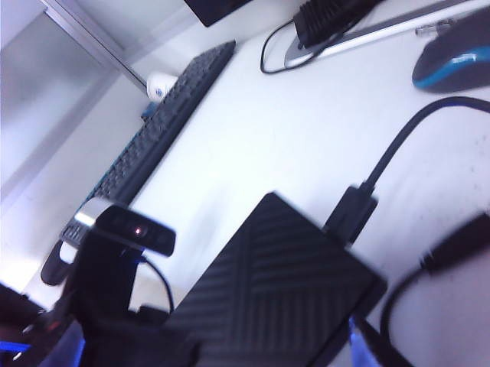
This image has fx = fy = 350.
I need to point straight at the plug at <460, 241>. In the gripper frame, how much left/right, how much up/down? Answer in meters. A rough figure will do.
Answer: 0.12 m right / 0.04 m down
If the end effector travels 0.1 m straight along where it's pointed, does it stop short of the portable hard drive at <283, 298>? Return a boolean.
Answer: false
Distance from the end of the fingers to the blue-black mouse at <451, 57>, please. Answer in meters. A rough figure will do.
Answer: 0.23 m
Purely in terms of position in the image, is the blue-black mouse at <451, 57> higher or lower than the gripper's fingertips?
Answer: higher
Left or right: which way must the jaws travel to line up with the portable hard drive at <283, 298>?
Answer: right
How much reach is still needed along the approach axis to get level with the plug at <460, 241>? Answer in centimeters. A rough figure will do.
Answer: 8 cm
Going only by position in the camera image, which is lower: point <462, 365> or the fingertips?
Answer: point <462, 365>
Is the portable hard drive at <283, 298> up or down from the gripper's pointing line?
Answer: down
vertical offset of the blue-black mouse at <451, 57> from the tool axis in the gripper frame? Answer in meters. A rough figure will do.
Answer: 0.03 m up
